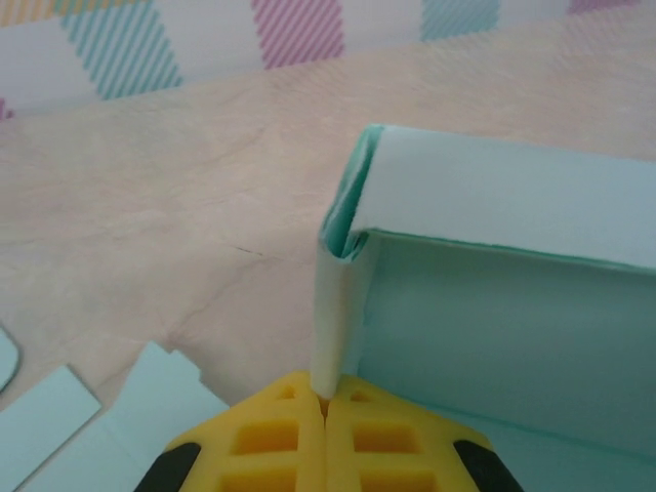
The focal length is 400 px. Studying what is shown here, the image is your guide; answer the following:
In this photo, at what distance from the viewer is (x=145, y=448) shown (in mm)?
170

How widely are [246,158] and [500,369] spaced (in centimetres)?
24.5

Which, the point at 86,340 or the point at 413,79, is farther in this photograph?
the point at 413,79

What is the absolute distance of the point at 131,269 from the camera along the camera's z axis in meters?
0.24

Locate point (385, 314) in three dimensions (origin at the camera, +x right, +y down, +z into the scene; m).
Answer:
(0.018, 0.019, 0.116)

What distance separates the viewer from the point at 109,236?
0.879ft

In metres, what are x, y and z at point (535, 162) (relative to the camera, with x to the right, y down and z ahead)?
(0.037, -0.015, 0.069)

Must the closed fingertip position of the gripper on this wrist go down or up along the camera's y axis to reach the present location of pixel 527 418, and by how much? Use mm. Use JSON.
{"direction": "down", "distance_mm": 22}

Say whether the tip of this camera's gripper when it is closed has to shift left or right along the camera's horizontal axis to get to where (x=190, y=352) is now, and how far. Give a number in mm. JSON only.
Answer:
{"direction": "left", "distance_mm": 67}

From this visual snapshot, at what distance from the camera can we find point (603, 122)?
0.968ft

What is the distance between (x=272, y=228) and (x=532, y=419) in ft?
0.57

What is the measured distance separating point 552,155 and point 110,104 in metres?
0.44

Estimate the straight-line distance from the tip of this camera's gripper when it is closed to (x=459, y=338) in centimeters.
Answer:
4.7

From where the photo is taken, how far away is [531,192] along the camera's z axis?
0.211 ft

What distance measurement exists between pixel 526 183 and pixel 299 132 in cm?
28.2

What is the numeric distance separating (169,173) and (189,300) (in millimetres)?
130

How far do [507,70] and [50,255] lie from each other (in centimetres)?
40.0

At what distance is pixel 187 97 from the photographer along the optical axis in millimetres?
395

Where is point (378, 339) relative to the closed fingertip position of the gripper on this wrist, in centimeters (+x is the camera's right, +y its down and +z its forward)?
(1.6, -0.7, 3.0)

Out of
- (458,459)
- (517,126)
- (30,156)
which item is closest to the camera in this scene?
(458,459)

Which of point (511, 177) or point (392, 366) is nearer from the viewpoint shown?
point (511, 177)

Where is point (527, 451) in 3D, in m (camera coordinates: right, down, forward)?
(0.070, 0.069, 0.135)

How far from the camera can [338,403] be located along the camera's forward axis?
7.6 cm

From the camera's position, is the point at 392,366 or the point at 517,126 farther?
the point at 517,126

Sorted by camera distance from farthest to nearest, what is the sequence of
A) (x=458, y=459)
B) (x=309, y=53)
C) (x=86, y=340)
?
(x=309, y=53) > (x=86, y=340) > (x=458, y=459)

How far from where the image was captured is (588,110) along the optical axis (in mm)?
309

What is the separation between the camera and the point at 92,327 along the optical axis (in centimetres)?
21.8
